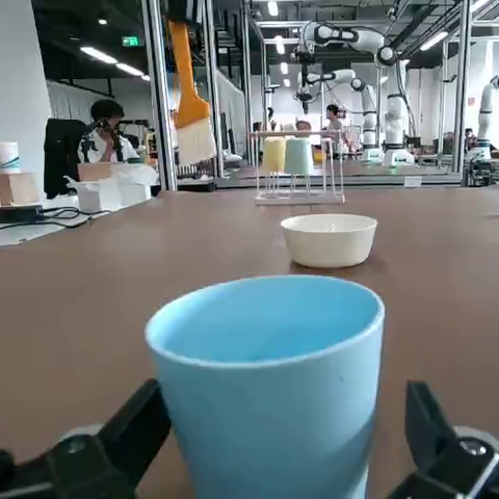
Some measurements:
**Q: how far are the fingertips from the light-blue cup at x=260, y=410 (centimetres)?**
6cm

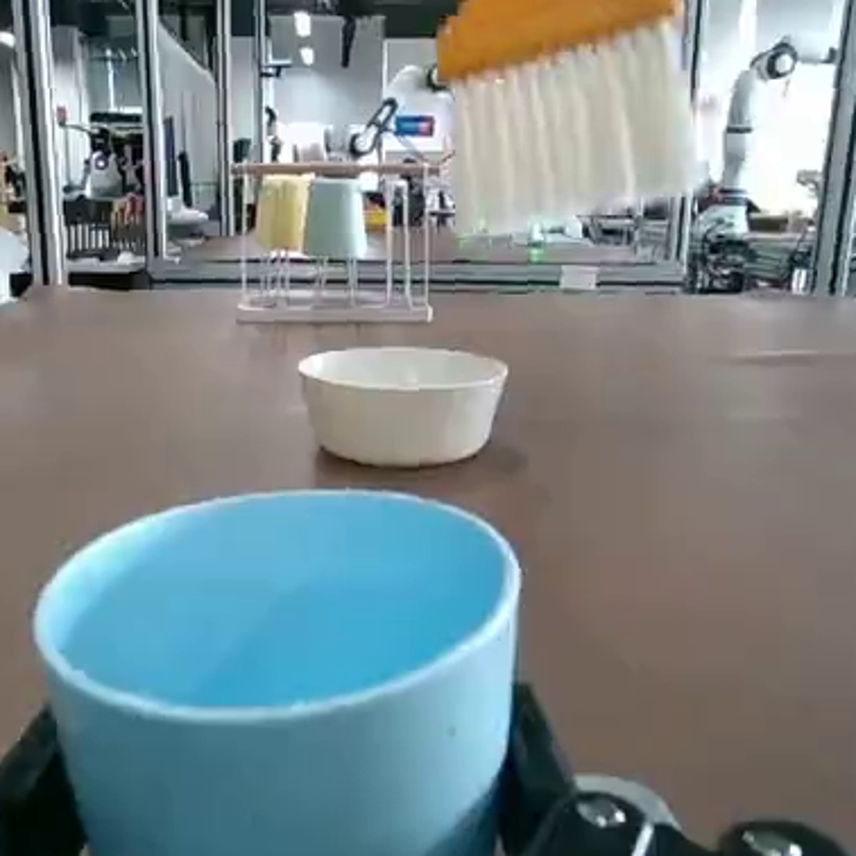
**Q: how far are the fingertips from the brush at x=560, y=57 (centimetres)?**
27cm

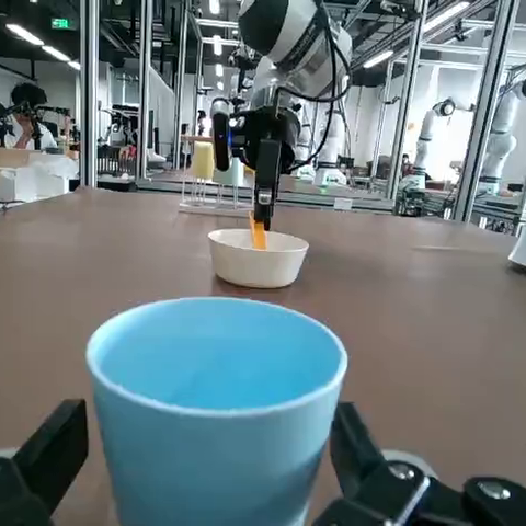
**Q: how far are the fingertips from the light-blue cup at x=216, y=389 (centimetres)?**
1cm

